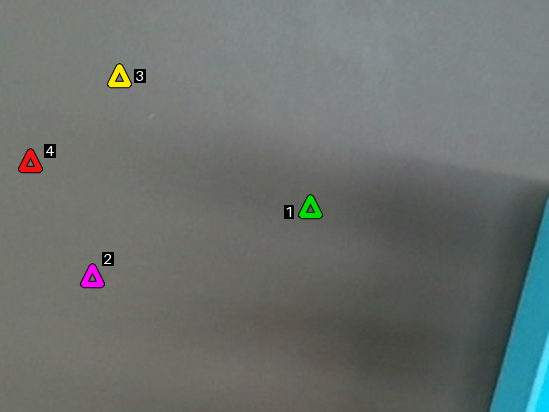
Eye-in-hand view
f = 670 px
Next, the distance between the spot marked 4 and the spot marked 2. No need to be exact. around 3 in
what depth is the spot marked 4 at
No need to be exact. around 18 in
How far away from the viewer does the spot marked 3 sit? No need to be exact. around 17 in
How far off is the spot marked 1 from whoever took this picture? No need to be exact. around 17 in
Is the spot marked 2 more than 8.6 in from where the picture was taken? yep
